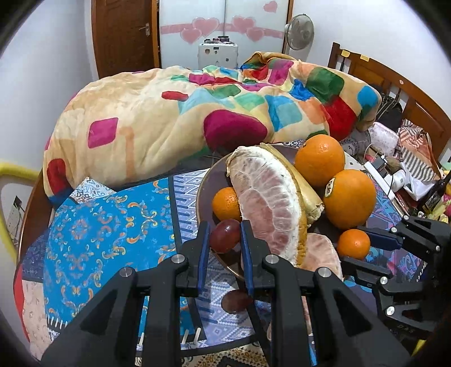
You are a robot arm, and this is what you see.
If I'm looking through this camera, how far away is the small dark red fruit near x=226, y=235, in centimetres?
around 11.2cm
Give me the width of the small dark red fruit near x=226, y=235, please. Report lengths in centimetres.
around 1.8cm
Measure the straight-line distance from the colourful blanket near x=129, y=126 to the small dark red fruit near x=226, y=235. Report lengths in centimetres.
around 36.9cm
